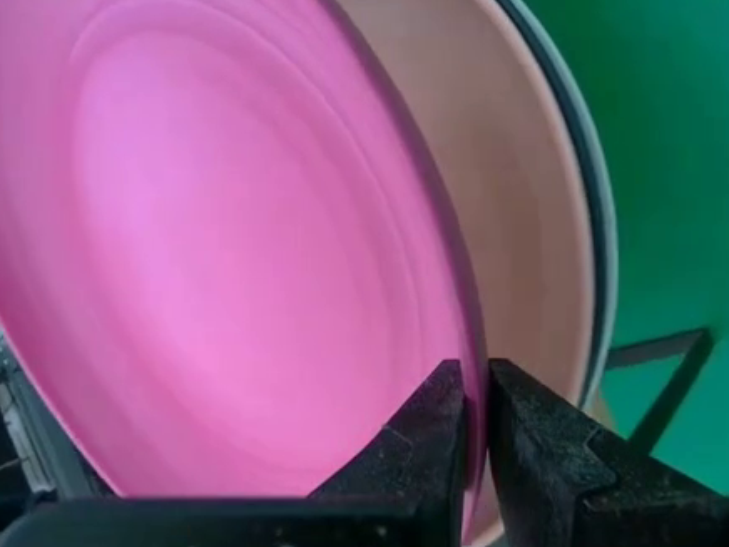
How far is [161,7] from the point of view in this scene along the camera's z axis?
14.1 centimetres

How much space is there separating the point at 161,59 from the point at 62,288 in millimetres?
100

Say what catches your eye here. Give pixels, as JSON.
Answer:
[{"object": "peach plate", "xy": [540, 201]}]

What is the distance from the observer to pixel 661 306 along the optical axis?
28.2 cm

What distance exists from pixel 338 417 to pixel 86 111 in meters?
0.122

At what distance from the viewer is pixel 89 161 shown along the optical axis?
18.9cm

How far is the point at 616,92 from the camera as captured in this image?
0.275m

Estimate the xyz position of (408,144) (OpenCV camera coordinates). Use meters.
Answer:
(0.008, -0.021, 0.089)

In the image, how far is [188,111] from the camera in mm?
156

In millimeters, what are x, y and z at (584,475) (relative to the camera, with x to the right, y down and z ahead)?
(25, 23, 57)

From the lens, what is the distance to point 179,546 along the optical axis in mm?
36

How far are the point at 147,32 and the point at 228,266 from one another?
0.218ft

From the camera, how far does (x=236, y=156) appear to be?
0.502ft

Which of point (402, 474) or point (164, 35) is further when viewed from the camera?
point (164, 35)

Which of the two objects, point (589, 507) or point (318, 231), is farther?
point (318, 231)

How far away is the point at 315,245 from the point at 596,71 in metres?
0.216

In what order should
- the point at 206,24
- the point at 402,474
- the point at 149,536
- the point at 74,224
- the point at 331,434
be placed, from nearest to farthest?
the point at 149,536, the point at 402,474, the point at 206,24, the point at 331,434, the point at 74,224

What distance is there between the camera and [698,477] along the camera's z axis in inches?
11.32
